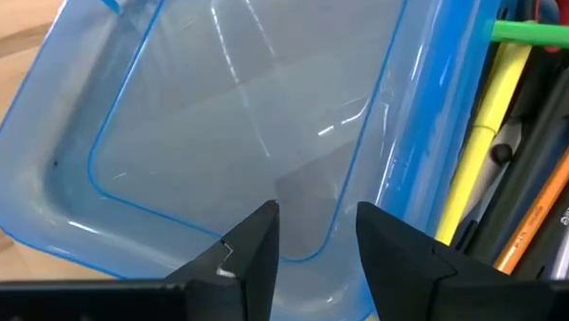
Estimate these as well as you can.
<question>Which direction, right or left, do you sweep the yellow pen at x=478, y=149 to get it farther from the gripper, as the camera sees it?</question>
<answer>right</answer>
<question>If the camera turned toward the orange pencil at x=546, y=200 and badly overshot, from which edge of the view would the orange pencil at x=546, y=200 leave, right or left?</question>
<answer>left</answer>
